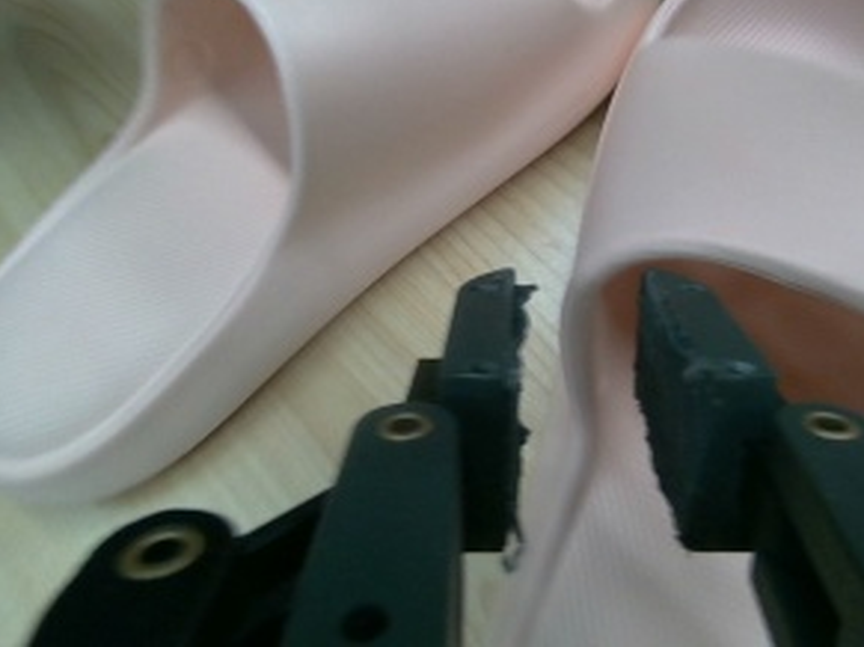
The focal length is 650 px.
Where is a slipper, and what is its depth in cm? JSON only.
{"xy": [378, 63], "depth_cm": 15.8}
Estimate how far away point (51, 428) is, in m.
0.18
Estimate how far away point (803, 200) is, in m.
0.13
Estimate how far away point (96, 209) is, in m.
0.20
